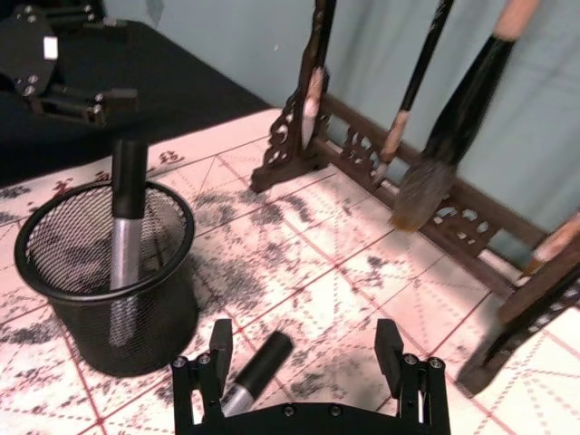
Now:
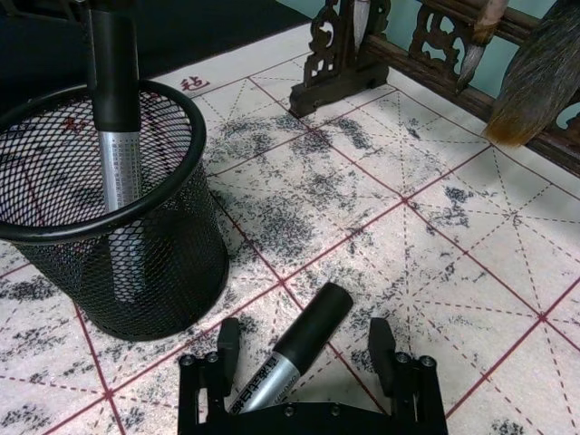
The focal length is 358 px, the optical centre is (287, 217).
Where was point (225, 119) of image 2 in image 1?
[197, 191]
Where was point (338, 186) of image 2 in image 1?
[286, 252]
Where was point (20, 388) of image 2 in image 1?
[24, 418]
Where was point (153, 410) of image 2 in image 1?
[137, 432]
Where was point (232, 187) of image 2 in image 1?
[202, 250]
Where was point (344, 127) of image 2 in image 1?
[293, 203]
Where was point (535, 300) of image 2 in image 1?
[425, 344]
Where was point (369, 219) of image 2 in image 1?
[309, 280]
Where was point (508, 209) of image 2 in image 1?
[412, 275]
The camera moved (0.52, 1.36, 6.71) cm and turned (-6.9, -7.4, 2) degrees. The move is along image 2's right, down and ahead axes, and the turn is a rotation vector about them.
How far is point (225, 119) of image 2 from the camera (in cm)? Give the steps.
Same point in image 1: (197, 191)
Lens distortion: small
Corrected for the turn = (197, 191) rotated by (6.9, 7.4, -2) degrees = (242, 151)
Shift in y = 151 - 119 = 32 px
Pixels from centre = 151 - 217 = -66 px
Depth = (focal length * move down - pixels from centre * move ahead) / shift = (358 * 1.36 - (-66) * 6.71) / 32 = (486.88 - (-442.86)) / 32 = 929.74 / 32 = 29.1 cm
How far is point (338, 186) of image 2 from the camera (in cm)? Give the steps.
Same point in image 1: (286, 252)
Lens distortion: small
Corrected for the turn = (286, 252) rotated by (6.9, 7.4, -2) degrees = (333, 208)
Shift in y = 208 - 186 = 22 px
Pixels from centre = 208 - 217 = -9 px
Depth = (focal length * move down - pixels from centre * move ahead) / shift = (358 * 1.36 - (-9) * 6.71) / 22 = (486.88 - (-60.39)) / 22 = 547.27 / 22 = 24.9 cm
